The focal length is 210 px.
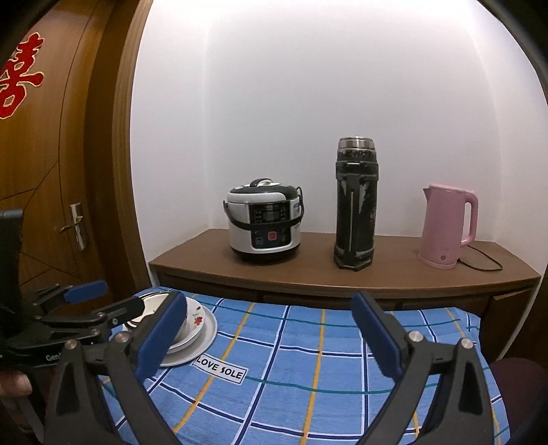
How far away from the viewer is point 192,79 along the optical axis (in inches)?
26.48

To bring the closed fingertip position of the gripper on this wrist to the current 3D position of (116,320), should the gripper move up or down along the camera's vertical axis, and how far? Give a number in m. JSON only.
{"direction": "down", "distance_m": 0.031}

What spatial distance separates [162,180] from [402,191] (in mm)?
887

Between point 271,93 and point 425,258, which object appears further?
point 271,93

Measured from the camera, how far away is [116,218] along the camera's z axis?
1.551 feet

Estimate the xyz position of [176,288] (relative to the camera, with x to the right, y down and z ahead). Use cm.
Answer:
(-28.2, 16.9, 59.0)

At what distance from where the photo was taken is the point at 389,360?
65 mm

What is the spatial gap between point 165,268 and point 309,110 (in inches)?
29.82

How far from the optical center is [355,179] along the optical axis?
0.439 m

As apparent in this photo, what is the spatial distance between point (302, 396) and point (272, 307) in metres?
0.236

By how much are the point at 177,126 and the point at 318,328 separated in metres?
0.788

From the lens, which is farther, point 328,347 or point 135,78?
point 135,78

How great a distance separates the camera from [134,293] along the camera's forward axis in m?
0.544

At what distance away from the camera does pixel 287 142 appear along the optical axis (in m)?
0.760

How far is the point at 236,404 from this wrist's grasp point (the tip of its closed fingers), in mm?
232

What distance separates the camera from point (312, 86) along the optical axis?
662 millimetres

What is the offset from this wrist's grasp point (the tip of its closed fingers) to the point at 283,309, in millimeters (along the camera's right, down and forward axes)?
(33, 131, 312)

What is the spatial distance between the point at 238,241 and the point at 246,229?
5.3cm

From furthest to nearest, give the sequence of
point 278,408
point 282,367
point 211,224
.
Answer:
point 211,224
point 282,367
point 278,408

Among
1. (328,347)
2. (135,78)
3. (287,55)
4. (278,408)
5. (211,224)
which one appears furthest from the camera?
(211,224)

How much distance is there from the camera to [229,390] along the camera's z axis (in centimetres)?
24.8

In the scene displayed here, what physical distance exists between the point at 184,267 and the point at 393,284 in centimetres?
55.6

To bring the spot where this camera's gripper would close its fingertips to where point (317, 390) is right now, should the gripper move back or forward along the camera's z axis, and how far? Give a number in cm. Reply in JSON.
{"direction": "forward", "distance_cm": 11.2}

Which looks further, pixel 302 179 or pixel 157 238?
pixel 302 179

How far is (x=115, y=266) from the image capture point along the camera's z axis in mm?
542

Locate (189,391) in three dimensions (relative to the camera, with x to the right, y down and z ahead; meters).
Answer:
(-0.120, 0.241, 0.236)

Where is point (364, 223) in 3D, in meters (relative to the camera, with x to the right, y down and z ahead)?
(0.237, -0.027, 0.476)
